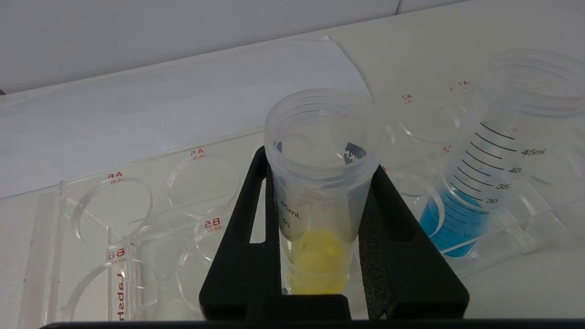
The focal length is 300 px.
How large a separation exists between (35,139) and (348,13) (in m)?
0.310

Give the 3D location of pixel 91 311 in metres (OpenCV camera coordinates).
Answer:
(-0.113, 0.085, 0.165)

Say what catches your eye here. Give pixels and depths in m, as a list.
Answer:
- rack (114, 214): 0.198 m

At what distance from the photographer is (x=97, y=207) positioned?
7.91 inches

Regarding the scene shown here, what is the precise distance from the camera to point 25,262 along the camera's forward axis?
18.1 centimetres

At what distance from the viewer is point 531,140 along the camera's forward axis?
0.092 m

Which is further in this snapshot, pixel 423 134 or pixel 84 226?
pixel 423 134

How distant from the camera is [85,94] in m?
0.259

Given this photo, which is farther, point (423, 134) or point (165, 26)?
point (165, 26)

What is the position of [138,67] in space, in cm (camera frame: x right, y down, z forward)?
(-14.6, -9.2, 28.3)

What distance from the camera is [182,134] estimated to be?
23.5 centimetres

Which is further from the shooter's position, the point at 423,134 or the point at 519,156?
the point at 423,134

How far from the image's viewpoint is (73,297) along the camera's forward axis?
0.169 metres

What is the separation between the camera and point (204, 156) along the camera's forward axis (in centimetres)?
22.3

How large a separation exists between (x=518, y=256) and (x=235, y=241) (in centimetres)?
19.3

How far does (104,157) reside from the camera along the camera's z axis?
22.3 centimetres

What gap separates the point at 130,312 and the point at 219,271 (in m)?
0.131

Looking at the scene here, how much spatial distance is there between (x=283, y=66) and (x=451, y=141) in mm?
161
